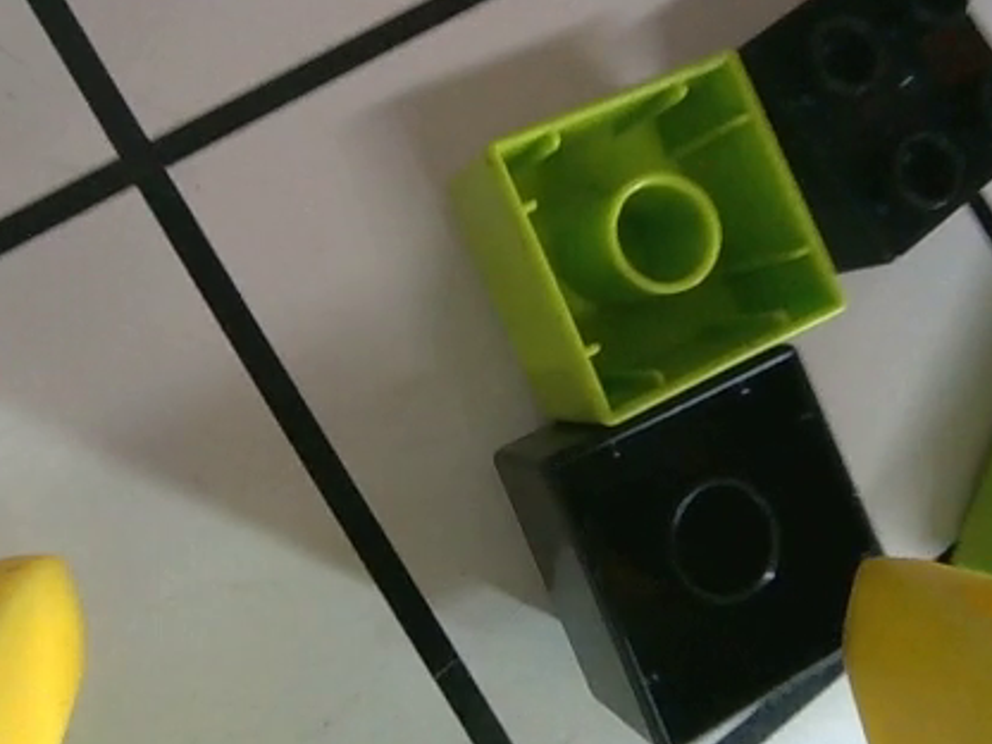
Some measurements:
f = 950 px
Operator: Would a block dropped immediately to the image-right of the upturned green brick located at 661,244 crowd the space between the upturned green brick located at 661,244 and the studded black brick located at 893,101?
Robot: Yes
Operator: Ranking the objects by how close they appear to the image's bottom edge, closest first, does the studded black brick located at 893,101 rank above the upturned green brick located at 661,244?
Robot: No
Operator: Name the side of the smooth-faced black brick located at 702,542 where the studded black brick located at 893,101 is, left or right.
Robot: Right
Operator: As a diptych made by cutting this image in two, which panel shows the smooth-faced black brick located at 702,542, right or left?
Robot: Right
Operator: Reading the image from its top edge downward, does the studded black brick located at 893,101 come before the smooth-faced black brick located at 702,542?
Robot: Yes
